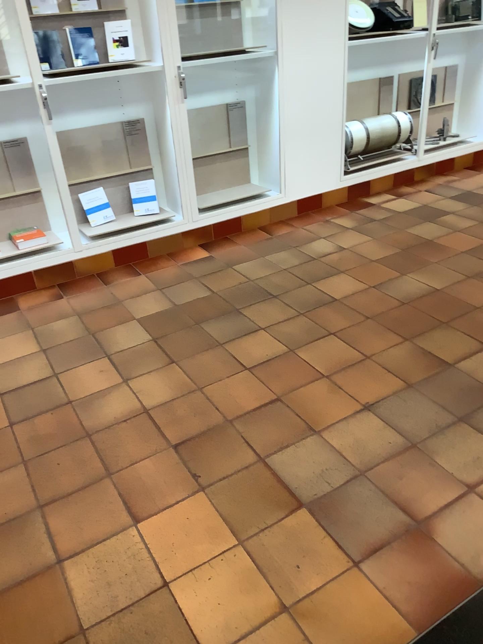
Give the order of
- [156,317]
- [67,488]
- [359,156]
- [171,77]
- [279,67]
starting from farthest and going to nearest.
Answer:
[359,156] → [279,67] → [171,77] → [156,317] → [67,488]

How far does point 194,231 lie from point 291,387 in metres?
1.87

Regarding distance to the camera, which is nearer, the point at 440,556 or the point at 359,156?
the point at 440,556

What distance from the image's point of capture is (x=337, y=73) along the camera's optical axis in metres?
3.87

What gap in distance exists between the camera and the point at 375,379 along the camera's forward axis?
2.31 m

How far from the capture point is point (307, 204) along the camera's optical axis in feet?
13.9

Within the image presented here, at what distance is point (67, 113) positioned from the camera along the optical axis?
3406 millimetres

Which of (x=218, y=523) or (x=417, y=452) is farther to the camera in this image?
(x=417, y=452)

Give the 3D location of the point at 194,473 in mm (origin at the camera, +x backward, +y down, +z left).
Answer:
(-1912, 565, 167)

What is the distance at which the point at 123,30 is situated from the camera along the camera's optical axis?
322cm

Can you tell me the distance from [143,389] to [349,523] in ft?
3.52

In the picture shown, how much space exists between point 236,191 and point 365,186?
112cm

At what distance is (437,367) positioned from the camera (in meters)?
2.35

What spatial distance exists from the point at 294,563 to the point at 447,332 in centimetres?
147

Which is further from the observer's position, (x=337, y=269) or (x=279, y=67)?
(x=279, y=67)

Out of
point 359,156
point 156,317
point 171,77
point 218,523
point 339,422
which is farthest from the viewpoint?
point 359,156

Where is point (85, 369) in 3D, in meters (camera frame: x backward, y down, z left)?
(-2.52, 0.26, 0.73)

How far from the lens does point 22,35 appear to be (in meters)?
2.99

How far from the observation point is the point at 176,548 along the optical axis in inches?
64.8

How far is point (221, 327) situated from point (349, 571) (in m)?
1.47

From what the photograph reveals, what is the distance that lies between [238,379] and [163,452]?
513mm

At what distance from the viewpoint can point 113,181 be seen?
3639 millimetres

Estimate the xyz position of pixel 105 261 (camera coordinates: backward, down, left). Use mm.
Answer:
(-3537, -353, 891)
